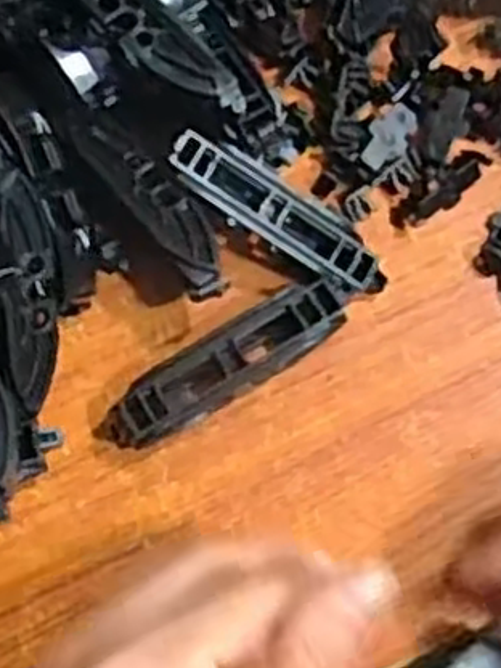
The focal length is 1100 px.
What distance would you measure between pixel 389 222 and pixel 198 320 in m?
0.071

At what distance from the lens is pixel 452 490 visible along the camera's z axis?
0.334 m

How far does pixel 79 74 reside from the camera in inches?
13.15

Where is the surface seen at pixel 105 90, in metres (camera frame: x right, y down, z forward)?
(-0.045, -0.076, 0.337)

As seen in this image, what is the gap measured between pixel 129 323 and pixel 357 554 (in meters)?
0.101

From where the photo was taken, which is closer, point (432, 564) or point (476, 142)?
point (432, 564)

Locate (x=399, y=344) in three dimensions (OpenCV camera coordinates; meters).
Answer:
(0.047, 0.003, 0.349)

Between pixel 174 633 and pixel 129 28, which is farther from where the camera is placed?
pixel 129 28

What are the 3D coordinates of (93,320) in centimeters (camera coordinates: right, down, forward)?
(-5.0, -0.5, 35.5)

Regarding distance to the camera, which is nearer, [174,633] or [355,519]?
[174,633]

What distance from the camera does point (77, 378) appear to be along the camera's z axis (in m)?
0.349

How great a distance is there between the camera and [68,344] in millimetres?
353

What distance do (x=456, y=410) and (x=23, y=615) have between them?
5.58 inches

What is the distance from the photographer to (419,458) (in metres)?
0.338

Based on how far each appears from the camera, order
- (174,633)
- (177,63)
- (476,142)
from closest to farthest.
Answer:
(174,633) < (177,63) < (476,142)

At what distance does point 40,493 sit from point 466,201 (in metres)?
0.165

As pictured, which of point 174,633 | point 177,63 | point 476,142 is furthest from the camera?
point 476,142

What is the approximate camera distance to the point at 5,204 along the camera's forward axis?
1.046 ft

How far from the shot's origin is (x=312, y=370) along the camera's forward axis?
0.348 m

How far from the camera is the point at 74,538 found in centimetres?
33.5

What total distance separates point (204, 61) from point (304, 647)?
168 mm

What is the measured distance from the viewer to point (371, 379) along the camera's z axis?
346mm

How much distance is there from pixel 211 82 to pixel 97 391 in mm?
102
